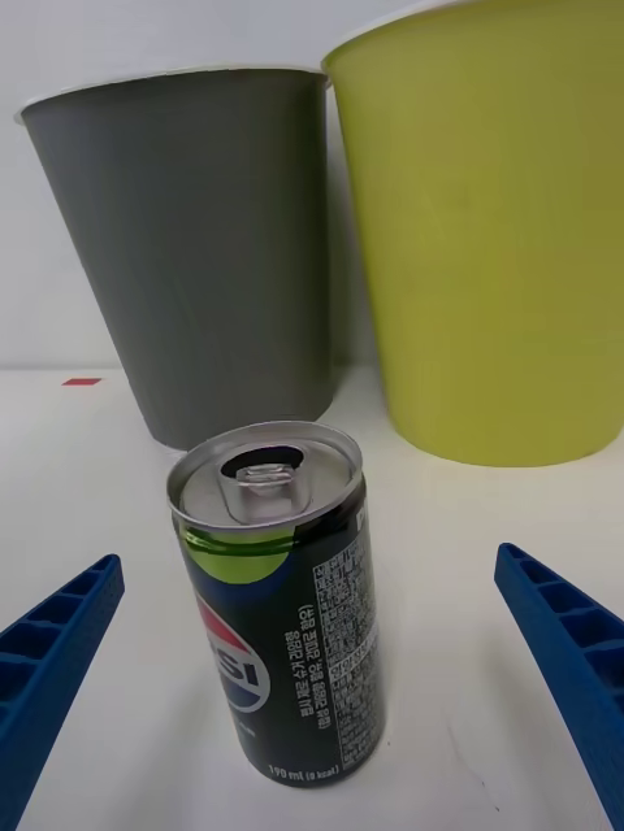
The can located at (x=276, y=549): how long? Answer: 11.1 cm
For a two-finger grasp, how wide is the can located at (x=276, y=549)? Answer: 4.7 cm
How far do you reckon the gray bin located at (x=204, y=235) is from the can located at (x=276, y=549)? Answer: 22.9 cm
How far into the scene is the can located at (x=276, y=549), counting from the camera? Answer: 11.6 cm
